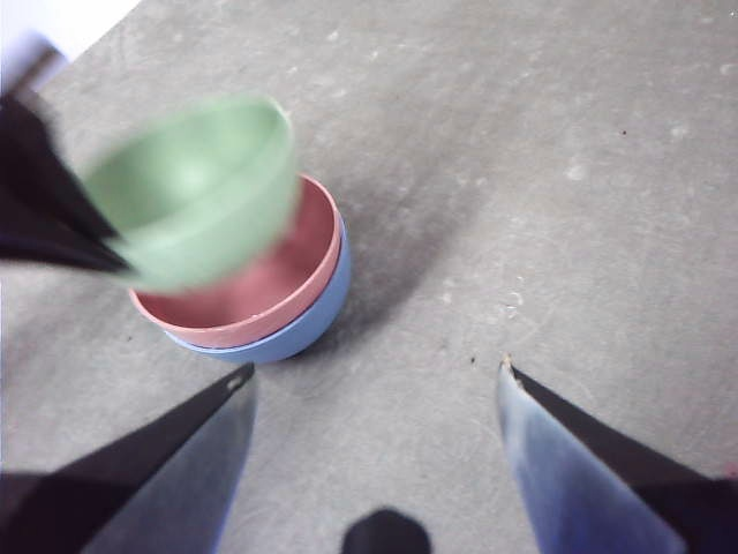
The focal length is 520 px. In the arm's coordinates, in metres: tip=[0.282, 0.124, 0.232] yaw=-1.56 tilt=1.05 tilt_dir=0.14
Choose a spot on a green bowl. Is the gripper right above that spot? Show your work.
Green bowl: pixel (189, 192)
Spot straight below the gripper: (456, 549)
Offset right in the picture: about -0.165 m
Offset up in the picture: about 0.217 m
Picture right, in the arm's axes = (cos(yaw), sin(yaw)) = (cos(-1.56), sin(-1.56)) = (0.011, -1.000)
Picture up, in the arm's axes = (-sin(yaw), cos(yaw)) = (1.000, 0.011)
Move = offset right * picture right + offset up * picture up = -0.165 * (0.011, -1.000) + 0.217 * (1.000, 0.011) = (0.215, 0.167) m
Goal = tip + move = (0.282, 0.124) + (0.215, 0.167) = (0.497, 0.291) m
Length of the move = sqrt(0.215^2 + 0.167^2) = 0.272 m
Lined up (within 0.02 m)? 0.272 >= 0.02, so no
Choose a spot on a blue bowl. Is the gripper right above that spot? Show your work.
Blue bowl: pixel (306, 323)
Spot straight below the gripper: (456, 549)
Offset right in the picture: about -0.080 m
Offset up in the picture: about 0.120 m
Picture right, in the arm's axes = (cos(yaw), sin(yaw)) = (cos(-1.56), sin(-1.56)) = (0.011, -1.000)
Picture up, in the arm's axes = (-sin(yaw), cos(yaw)) = (1.000, 0.011)
Move = offset right * picture right + offset up * picture up = -0.080 * (0.011, -1.000) + 0.120 * (1.000, 0.011) = (0.119, 0.081) m
Goal = tip + move = (0.282, 0.124) + (0.119, 0.081) = (0.401, 0.205) m
Length of the move = sqrt(0.119^2 + 0.081^2) = 0.144 m
Lined up (within 0.02 m)? 0.144 >= 0.02, so no
